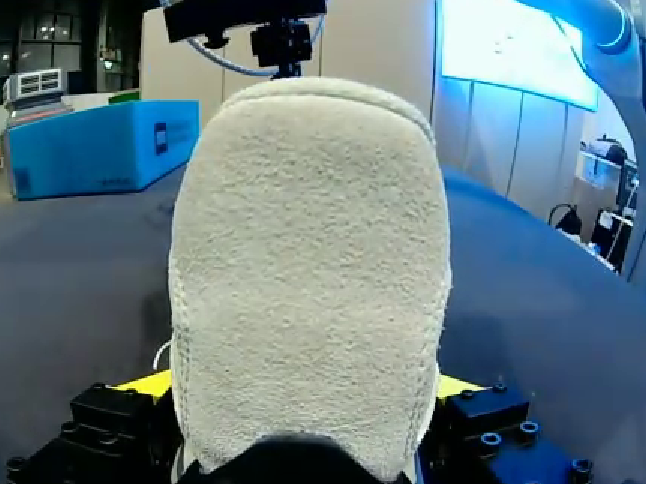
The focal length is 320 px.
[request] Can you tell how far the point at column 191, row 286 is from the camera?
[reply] Around 72 millimeters.
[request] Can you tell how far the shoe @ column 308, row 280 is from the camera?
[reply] Around 70 millimeters.
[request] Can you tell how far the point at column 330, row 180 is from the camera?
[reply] Around 69 millimeters.
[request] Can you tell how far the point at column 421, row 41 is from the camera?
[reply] Around 1795 millimeters.
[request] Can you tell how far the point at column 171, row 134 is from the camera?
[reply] Around 533 millimeters.
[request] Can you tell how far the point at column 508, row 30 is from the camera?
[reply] Around 1354 millimeters.
